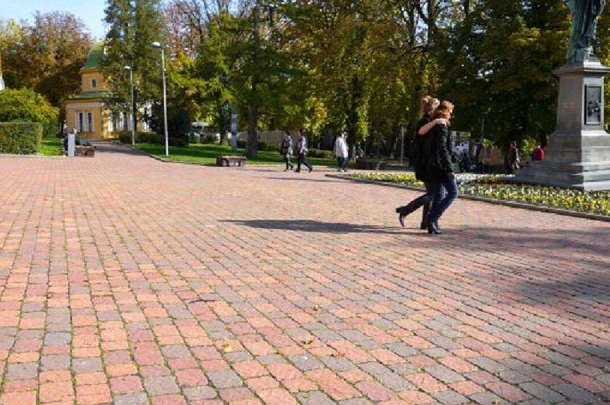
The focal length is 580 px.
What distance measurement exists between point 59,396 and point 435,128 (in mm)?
6201

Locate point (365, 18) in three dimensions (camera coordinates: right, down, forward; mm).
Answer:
(3825, -11615, 36251)

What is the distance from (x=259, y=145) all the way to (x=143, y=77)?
41.1 ft

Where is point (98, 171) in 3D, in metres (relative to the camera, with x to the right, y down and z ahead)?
(-7.41, -1.13, 20.75)

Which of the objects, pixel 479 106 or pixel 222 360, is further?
pixel 479 106

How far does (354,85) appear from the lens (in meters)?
38.5

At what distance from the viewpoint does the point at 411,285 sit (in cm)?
553

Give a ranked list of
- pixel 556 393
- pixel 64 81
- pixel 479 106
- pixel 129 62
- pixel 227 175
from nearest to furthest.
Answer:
pixel 556 393 < pixel 227 175 < pixel 479 106 < pixel 129 62 < pixel 64 81

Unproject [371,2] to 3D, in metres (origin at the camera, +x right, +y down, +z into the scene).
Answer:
(4.13, -12.46, 35.77)

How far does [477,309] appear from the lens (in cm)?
483

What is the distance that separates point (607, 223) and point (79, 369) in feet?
31.6

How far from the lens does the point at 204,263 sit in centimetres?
623

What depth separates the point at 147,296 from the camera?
16.0 ft

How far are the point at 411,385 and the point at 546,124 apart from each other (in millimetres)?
28230

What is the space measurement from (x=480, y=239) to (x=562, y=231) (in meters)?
1.87

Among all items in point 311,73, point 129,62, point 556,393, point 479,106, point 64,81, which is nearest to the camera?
point 556,393

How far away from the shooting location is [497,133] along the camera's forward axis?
3118cm

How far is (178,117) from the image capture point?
155 ft

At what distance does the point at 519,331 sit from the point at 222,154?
3509 cm

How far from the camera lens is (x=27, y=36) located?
65133 millimetres

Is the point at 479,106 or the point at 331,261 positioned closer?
the point at 331,261

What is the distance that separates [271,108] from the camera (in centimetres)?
3515

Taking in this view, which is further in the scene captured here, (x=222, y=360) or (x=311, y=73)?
(x=311, y=73)
